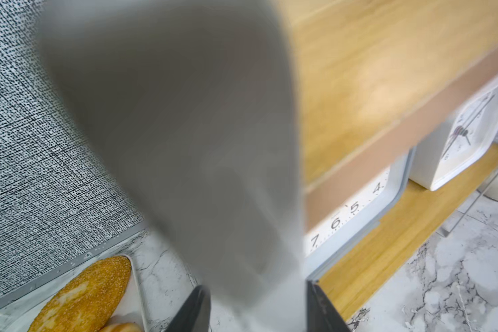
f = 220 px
How big is the sideways gap from the hand to the small white square clock located at (456, 144), and which way in cm? Reply in plain English. For the small white square clock located at (456, 144): 16.5 cm right.
how far forward along the tool axis is the small white square clock located at (456, 144) relative to the finger tips
Answer in cm. Answer in a sentence. The small white square clock located at (456, 144) is 10.8 cm ahead.
Point the gripper at the small white square clock located at (456, 144): going by the camera picture, up or down? Tell me briefly. Up, in the camera frame.
